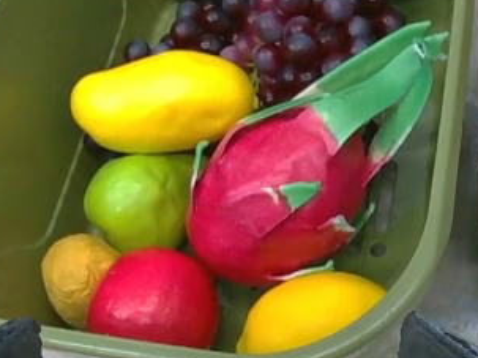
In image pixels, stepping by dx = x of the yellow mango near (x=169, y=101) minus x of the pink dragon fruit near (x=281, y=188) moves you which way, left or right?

Left.

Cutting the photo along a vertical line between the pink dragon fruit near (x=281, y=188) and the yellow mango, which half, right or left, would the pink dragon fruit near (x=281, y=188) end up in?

Right.

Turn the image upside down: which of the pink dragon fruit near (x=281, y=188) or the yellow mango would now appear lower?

The yellow mango.

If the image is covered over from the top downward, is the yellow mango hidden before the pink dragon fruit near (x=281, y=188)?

Yes.

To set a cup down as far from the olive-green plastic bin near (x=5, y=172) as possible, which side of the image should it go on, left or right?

Right.

